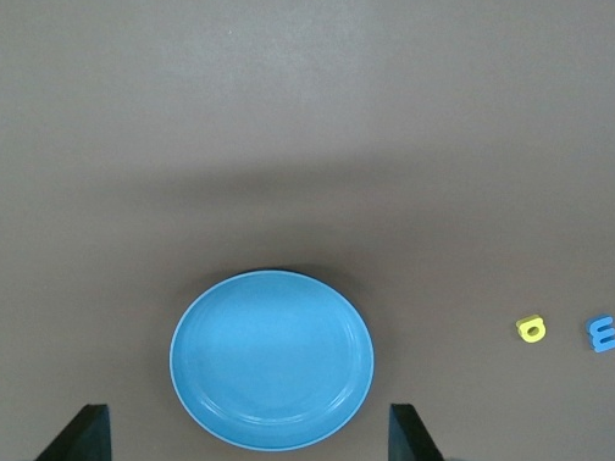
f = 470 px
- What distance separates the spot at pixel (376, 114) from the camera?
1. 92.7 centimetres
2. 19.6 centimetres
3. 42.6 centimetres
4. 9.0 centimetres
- 3
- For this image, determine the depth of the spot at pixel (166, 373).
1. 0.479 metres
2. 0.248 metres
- 1
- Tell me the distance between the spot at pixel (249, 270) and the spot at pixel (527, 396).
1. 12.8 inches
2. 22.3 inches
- 1
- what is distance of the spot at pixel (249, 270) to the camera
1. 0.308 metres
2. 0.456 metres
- 2
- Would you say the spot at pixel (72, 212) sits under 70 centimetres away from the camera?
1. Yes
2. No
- 1
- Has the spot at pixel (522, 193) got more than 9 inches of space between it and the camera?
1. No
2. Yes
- 2
